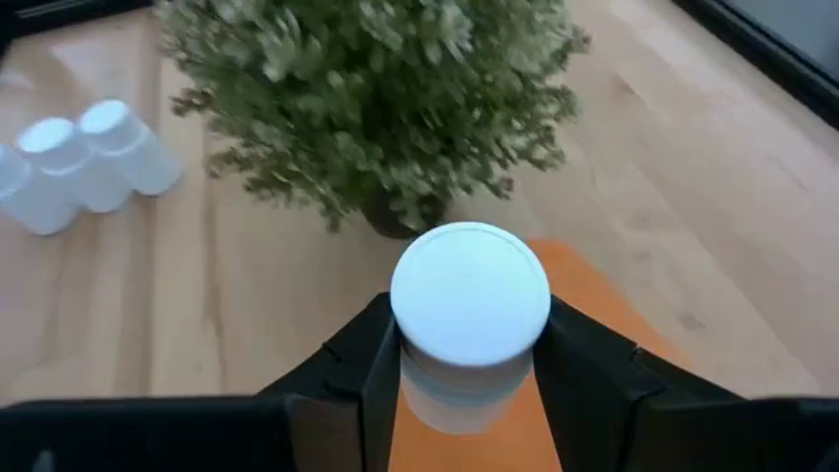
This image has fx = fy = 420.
Measure the width of the white cap at (x=109, y=123) from the image. Give it in centimetres. Format: JSON
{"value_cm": 3.6}
Can you estimate how wide the bottle at (x=129, y=148) actually is? Give it in centimetres. Format: JSON
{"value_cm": 4.0}
Where along the depth axis is the white cap at (x=109, y=123), counting from the camera? Give it in centimetres. Format: JSON
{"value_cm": 30.4}
